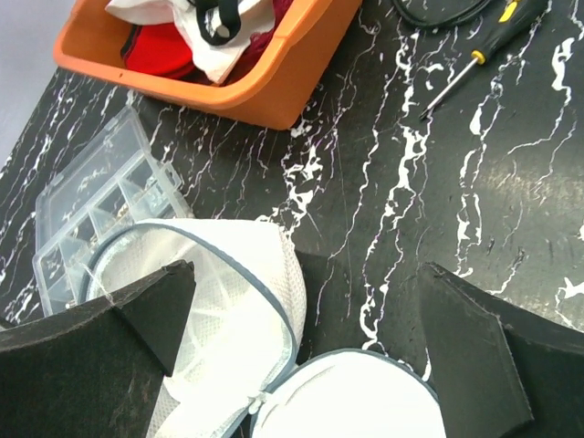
> Suppose a check flags an error unless the yellow-handled screwdriver @ (515,17) sits right of the gripper from the camera's view. Would the check pass?
A) yes B) no
A
> Would the yellow-handled screwdriver @ (515,17) sit on the right once the photo is rotated through 180 degrees?
A) no B) yes
A
